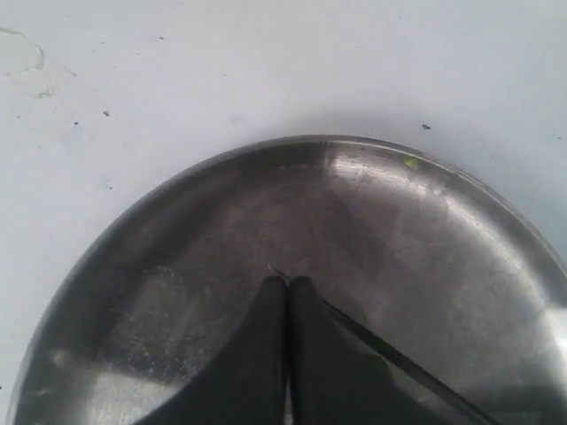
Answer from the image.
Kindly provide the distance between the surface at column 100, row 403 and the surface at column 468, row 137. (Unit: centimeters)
21.9 centimeters.

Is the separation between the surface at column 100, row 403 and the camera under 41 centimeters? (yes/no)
Yes.

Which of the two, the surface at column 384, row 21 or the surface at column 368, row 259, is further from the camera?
The surface at column 384, row 21.

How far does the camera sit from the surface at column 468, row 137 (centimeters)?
23.9 centimeters.

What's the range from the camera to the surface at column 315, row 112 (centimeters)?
23.2 centimeters.

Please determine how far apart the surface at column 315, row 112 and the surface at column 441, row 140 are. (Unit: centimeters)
7.0 centimeters.

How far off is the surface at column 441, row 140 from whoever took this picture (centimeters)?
23.7 centimeters.

